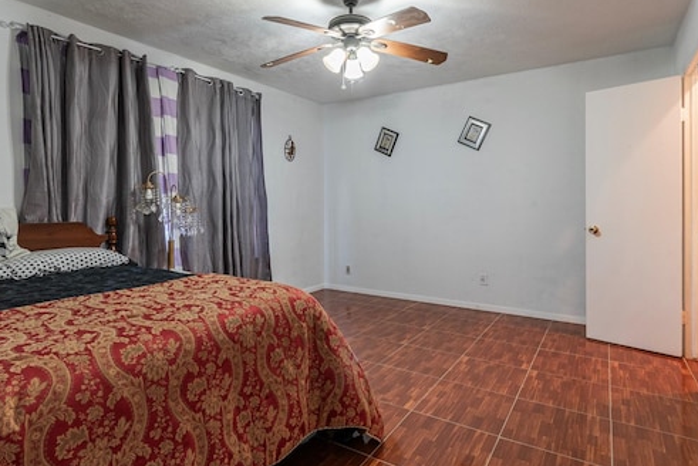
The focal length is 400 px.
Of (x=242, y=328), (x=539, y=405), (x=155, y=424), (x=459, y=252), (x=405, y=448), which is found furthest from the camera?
(x=459, y=252)

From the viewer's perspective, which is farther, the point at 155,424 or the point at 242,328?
the point at 242,328

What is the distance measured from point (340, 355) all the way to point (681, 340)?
262cm

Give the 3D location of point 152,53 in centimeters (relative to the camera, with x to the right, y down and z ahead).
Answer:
(-159, -147, 318)

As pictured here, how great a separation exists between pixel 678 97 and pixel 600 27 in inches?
28.8

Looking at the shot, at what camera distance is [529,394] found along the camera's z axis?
2.45m

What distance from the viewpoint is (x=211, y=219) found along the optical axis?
367 centimetres

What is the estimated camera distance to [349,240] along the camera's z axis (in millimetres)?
5128

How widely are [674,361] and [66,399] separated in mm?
3537

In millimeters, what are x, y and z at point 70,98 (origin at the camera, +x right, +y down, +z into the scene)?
(-1836, -889, 2593)

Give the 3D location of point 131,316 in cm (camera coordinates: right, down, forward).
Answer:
(-77, 29, 144)

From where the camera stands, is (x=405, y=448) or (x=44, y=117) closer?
(x=405, y=448)

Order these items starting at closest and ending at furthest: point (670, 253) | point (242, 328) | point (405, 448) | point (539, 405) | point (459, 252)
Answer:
1. point (242, 328)
2. point (405, 448)
3. point (539, 405)
4. point (670, 253)
5. point (459, 252)

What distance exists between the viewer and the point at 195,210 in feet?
11.0

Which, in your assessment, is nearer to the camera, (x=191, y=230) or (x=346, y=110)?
(x=191, y=230)

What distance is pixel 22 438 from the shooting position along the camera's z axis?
0.96 meters

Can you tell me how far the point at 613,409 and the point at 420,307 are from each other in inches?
87.9

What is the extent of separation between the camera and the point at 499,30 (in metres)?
2.89

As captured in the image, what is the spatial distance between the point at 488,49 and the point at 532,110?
91 centimetres

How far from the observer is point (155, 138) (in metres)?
3.16

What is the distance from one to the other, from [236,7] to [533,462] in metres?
2.96

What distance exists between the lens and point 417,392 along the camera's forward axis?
247 cm

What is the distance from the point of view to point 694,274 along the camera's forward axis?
9.54 feet
